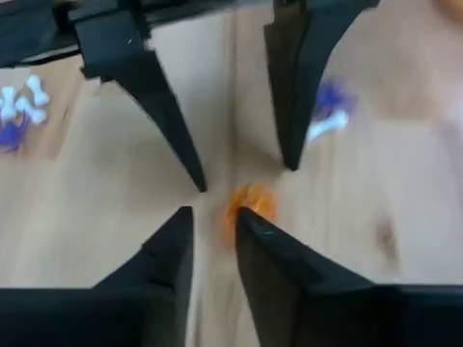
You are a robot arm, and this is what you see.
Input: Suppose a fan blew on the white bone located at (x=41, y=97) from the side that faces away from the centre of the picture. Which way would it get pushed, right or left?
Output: right
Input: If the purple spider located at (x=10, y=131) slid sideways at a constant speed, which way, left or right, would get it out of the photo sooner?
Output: left
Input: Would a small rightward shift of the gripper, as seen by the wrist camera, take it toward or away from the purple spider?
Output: away from
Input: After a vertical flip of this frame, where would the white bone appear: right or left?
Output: left
